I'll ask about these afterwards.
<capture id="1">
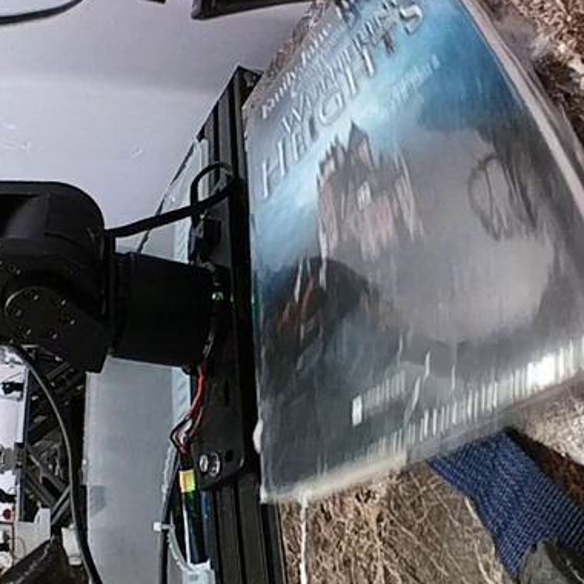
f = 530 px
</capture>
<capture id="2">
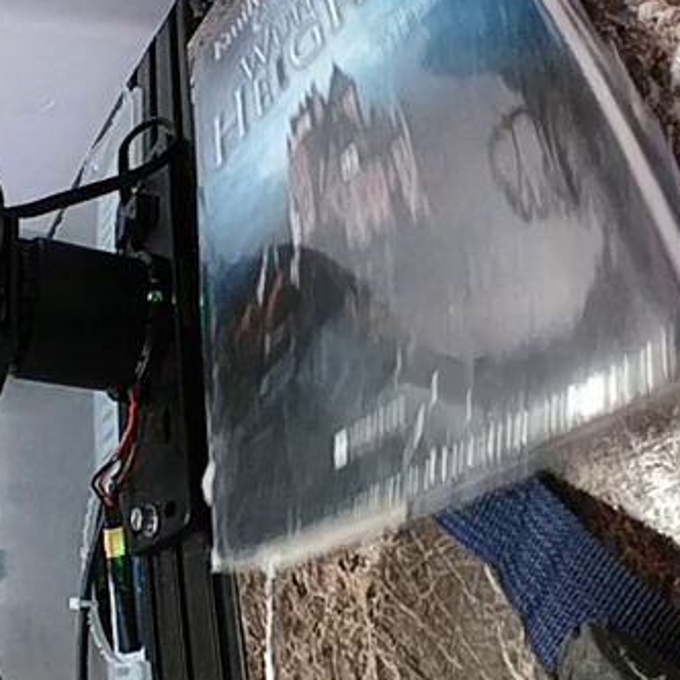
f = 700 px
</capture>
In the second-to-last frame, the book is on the right.
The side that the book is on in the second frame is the right.
